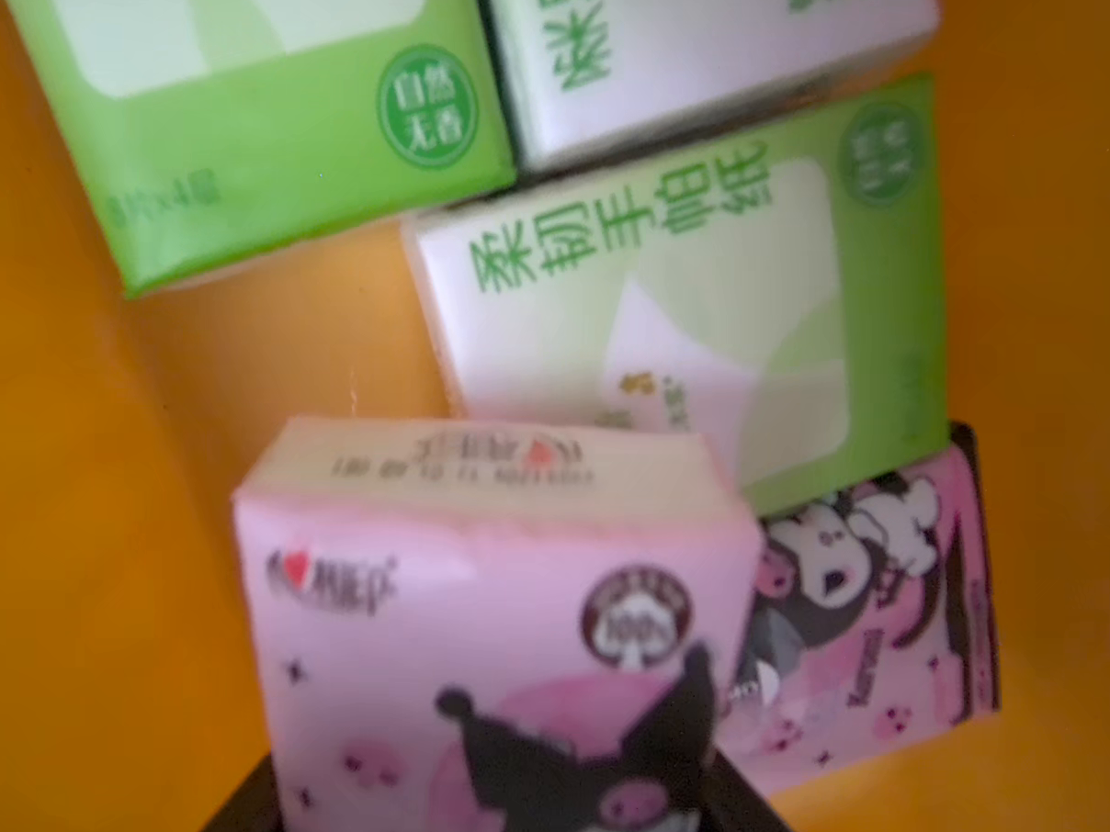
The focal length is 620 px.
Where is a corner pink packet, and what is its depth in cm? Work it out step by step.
Location: (436, 697)
Edge pixels: (264, 698), (715, 721)
Size in the image = √((715 − 264)² + (721 − 698)²) = 452 px
True size ≈ 5.0 cm
Depth = focal length × true size / size in the image = 620 × 5.0 / 452 = 6.9 cm
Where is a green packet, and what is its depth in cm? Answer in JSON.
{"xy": [259, 54], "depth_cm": 7.2}
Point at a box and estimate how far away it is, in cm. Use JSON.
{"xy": [670, 12], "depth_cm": 7.6}
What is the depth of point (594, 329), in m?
0.08
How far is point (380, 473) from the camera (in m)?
0.07
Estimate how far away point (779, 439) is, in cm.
9.0
